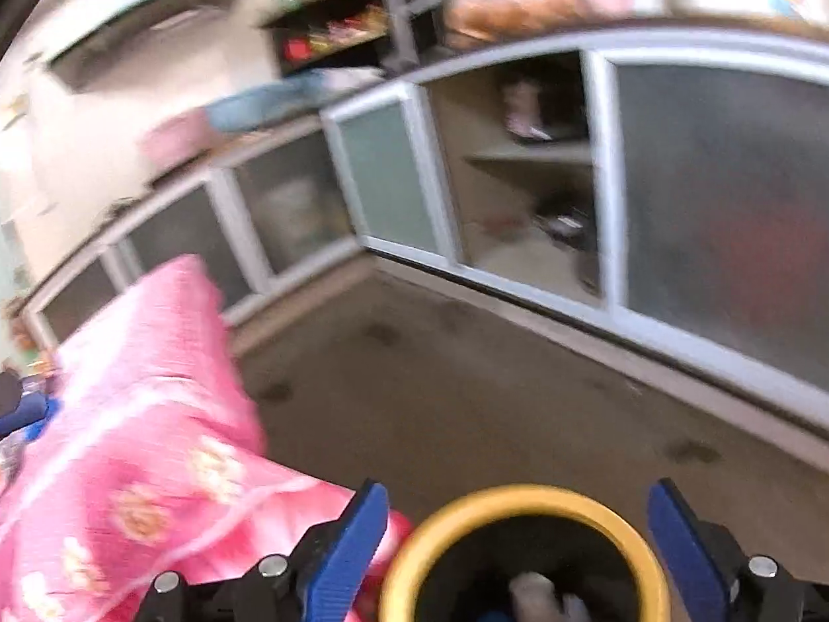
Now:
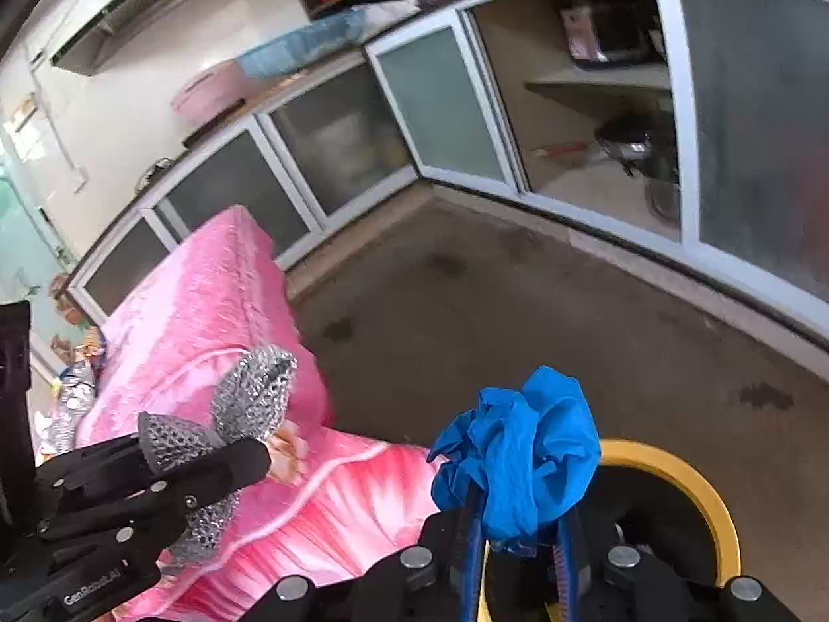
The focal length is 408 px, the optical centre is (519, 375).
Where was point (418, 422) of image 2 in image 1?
[349, 476]
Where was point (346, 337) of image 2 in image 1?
[284, 398]
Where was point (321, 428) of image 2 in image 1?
[255, 457]
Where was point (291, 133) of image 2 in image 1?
[247, 191]
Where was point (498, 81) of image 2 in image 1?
[445, 154]
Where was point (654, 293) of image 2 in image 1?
[581, 361]
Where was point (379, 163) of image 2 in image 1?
[325, 230]
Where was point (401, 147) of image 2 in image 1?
[345, 216]
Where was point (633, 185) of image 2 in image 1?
[563, 258]
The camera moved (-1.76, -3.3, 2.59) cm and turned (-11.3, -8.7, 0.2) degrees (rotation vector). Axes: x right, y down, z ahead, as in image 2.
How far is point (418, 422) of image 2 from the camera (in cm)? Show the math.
Match in image 1: (349, 476)
Lens distortion: too large to triangulate
Estimated depth ≈ 86.4 cm
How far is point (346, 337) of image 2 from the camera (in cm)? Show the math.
Match in image 1: (284, 398)
Lens distortion: too large to triangulate
Estimated depth ≈ 112.8 cm
